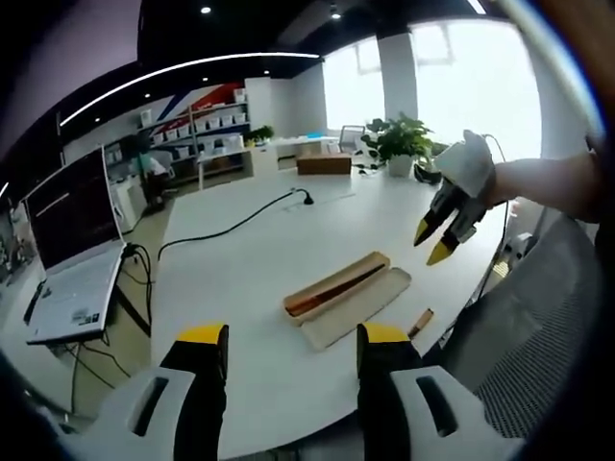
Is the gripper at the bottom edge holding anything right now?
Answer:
No, its jaws are open and empty.
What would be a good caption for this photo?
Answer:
Yellow-tipped grippers over a white table in a bright office.
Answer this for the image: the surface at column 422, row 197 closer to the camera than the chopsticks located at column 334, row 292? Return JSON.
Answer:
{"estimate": false}
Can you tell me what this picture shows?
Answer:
A wide-angle view of a bright office shows a white table with an open narrow case, a black cable, a brown box and a potted plant, with a laptop on the left and yellow-tipped grippers in view.
